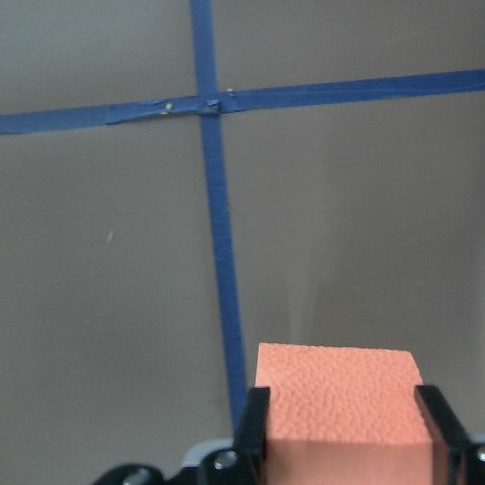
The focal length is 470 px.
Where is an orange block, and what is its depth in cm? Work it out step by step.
Pixel: (347, 424)
Edges: (269, 413), (419, 413)
Size in pixels = 419 − 269 = 150 px
True size ≈ 4.5 cm
Depth = focal length × true size / size in pixels = 470 × 4.5 / 150 = 14.1 cm
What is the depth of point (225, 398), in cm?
23.8
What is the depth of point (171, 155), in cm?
22.9
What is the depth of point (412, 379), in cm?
15.8
